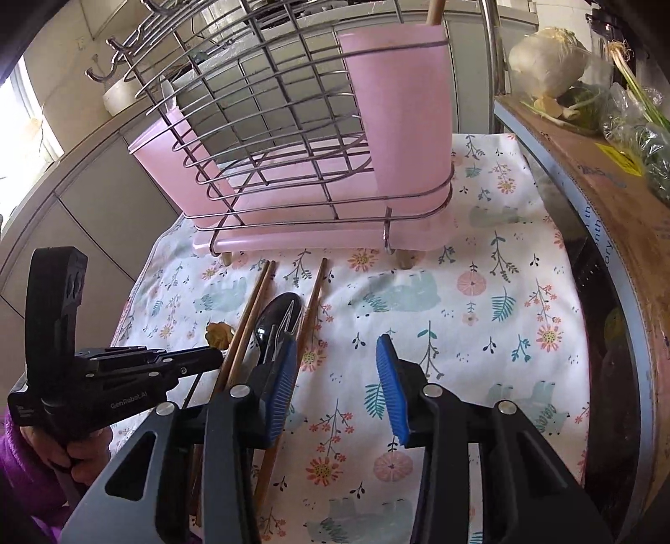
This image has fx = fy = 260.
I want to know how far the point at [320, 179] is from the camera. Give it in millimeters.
168
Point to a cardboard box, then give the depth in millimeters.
can't see any cardboard box
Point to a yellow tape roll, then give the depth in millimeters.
not found
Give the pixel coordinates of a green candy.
not in this picture
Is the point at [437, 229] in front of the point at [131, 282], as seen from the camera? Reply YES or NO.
YES
